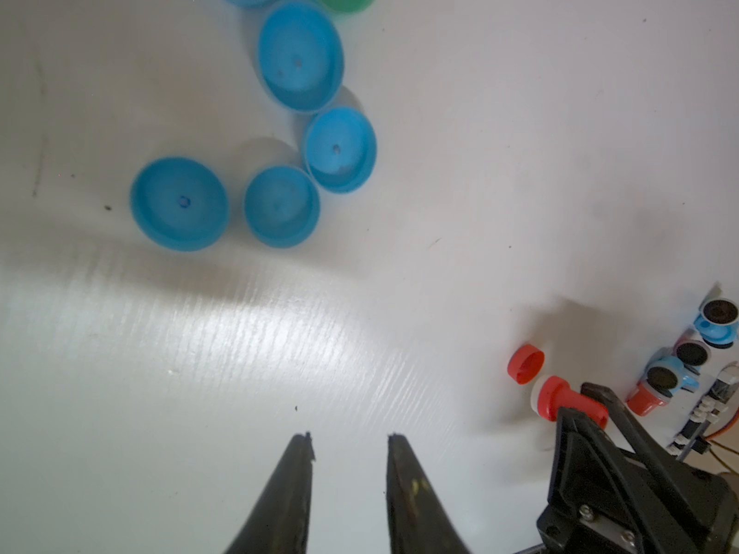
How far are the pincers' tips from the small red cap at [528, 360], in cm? Estimated at 17.1 cm.
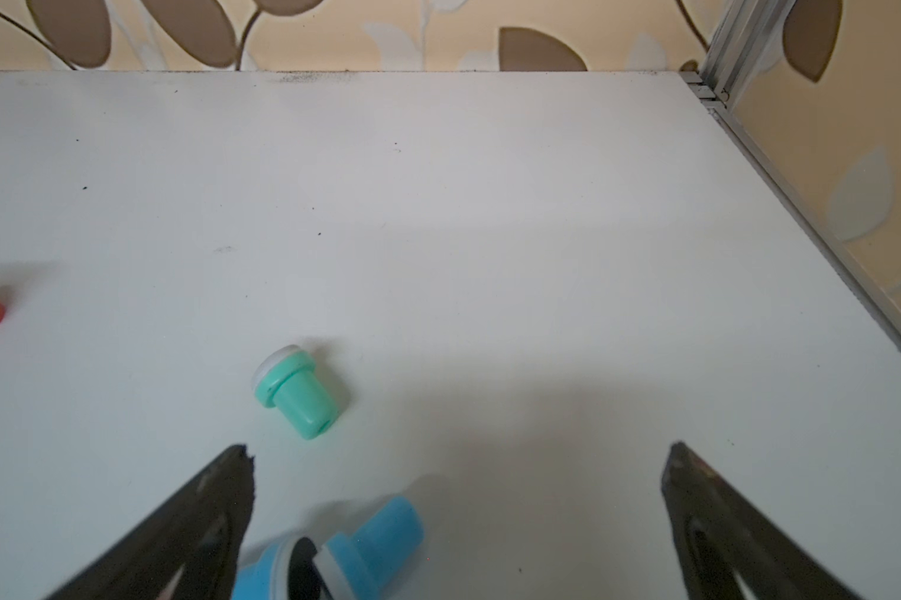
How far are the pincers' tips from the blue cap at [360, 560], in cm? Estimated at 6.5 cm.
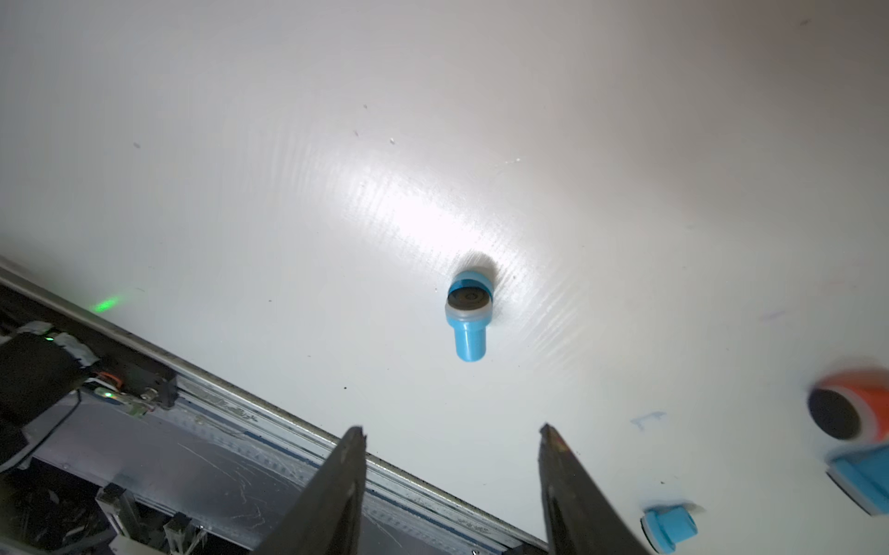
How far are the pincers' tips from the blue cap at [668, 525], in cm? Estimated at 27.7 cm.
